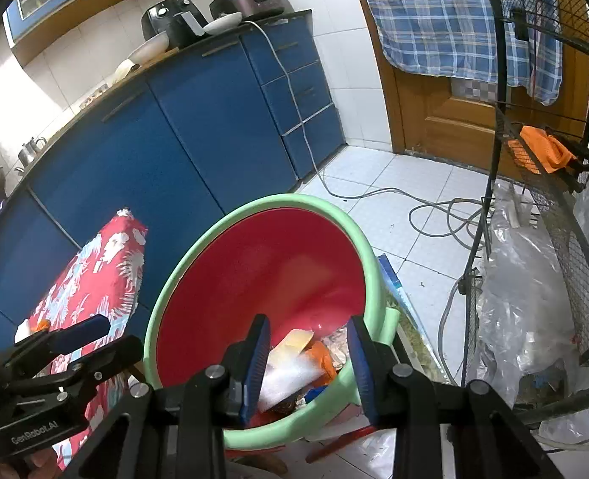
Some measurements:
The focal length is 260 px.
distance from camera to the surface at <203, 111>, in cm? Answer in JSON.
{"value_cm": 76.4}
distance from camera to the surface at <133, 177>, in cm? Answer in JSON.
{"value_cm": 67.3}
distance from camera to the surface at <136, 184>, in cm? Answer in JSON.
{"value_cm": 68.6}
distance from camera to the surface at <138, 447>, in cm? Answer in JSON.
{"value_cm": 4.1}
distance from camera to the surface at <264, 392>, in cm? Answer in JSON.
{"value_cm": 31.1}
